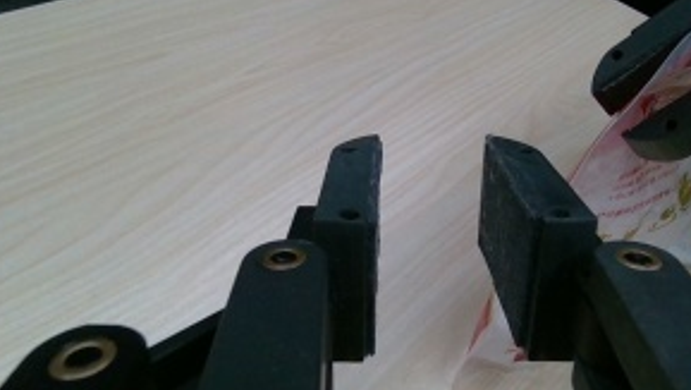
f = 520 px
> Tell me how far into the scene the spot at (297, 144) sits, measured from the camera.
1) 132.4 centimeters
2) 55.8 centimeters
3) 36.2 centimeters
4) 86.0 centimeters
3)
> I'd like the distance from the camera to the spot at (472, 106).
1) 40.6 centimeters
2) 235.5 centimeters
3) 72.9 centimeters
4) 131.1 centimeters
1)
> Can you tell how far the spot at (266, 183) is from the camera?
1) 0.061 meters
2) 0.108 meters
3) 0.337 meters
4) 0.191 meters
3)
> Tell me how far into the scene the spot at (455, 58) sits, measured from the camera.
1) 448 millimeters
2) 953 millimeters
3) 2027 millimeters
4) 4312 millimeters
1)
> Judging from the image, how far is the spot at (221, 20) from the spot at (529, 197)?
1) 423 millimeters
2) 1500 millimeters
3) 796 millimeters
1)
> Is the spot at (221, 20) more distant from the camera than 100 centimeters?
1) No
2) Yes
1)
